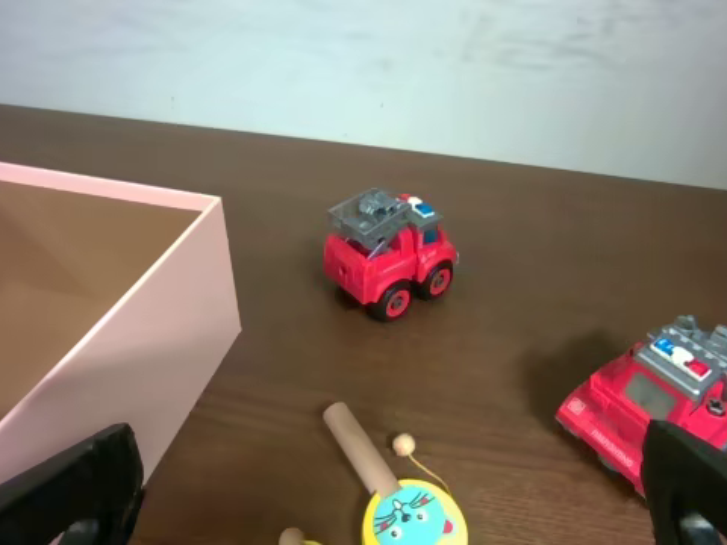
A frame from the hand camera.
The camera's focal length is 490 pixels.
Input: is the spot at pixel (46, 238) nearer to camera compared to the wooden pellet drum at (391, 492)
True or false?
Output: false
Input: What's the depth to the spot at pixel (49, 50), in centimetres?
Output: 61.4 cm
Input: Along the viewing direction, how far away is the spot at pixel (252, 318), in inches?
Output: 14.0 in
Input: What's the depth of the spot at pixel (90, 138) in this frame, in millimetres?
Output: 590 mm
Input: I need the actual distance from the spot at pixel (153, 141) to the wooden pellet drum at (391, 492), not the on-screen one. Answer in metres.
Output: 0.512 m
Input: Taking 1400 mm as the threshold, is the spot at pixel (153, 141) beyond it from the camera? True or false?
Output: false
